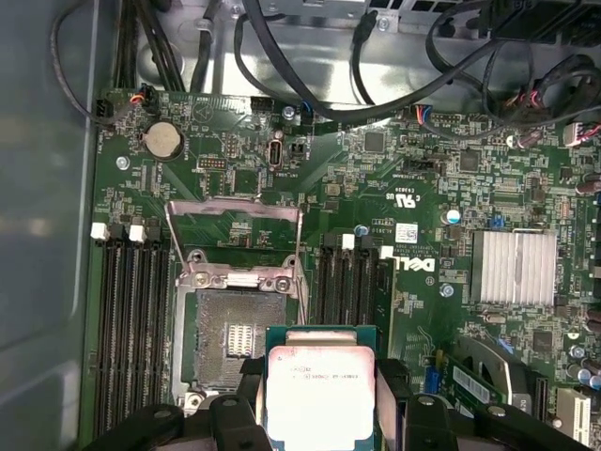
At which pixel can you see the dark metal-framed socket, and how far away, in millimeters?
(229, 334), 217 millimeters

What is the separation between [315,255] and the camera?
22.2 centimetres

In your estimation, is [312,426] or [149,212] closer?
[312,426]

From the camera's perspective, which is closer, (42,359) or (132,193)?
(42,359)

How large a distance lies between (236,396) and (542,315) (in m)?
0.21

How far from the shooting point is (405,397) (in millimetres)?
110

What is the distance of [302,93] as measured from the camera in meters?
0.19

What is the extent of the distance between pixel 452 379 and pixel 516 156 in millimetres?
139

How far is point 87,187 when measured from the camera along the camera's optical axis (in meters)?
0.21

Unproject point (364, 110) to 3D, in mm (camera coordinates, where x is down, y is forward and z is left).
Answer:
(-69, 215, -37)

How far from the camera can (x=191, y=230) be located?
0.22 metres

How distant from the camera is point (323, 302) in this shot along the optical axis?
0.22 metres

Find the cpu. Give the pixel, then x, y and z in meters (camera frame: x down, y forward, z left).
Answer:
(319,391), at (0.063, 0.144, -0.008)

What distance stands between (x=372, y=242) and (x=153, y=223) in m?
0.13

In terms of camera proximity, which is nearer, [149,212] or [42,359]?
[42,359]

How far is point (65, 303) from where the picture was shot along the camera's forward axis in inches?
7.96

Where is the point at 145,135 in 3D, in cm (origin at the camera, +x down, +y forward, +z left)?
(-5.4, 21.3, 8.9)

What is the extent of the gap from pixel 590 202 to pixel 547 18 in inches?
4.87

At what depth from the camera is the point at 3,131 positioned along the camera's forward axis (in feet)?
0.49
